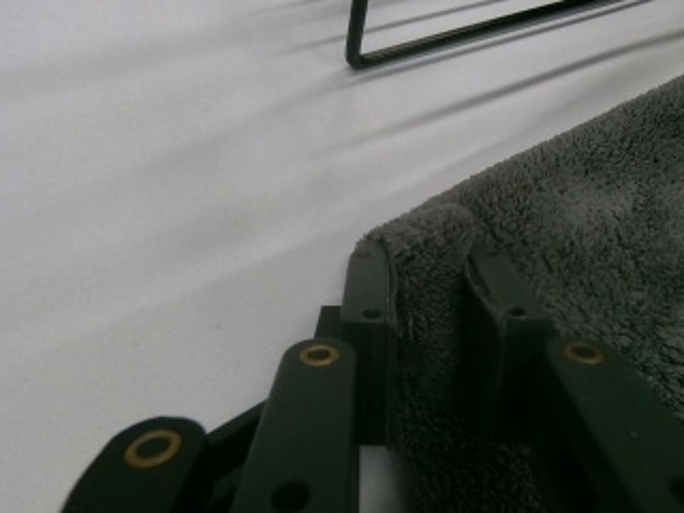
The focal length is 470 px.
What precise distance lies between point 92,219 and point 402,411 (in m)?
0.087

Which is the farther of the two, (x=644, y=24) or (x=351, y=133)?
(x=644, y=24)

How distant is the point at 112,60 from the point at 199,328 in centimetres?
8.5

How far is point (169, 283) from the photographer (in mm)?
113

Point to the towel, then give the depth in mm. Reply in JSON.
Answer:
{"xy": [653, 238], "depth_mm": 100}

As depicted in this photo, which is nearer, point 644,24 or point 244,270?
point 244,270

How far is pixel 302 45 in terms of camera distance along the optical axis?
0.150 metres

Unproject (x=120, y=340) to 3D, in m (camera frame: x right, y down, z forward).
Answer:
(-0.049, 0.019, 0.106)

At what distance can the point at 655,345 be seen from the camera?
0.093 m

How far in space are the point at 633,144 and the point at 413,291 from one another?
0.225ft

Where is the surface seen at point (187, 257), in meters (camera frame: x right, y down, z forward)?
(-0.038, 0.000, 0.116)

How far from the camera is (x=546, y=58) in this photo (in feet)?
0.535

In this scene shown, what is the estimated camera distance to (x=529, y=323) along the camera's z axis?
0.069 metres

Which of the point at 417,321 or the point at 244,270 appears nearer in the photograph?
the point at 417,321

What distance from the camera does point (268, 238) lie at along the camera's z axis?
0.397ft

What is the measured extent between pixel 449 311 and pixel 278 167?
0.217 ft

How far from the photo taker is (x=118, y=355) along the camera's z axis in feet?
0.345

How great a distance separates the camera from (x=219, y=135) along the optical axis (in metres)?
0.132
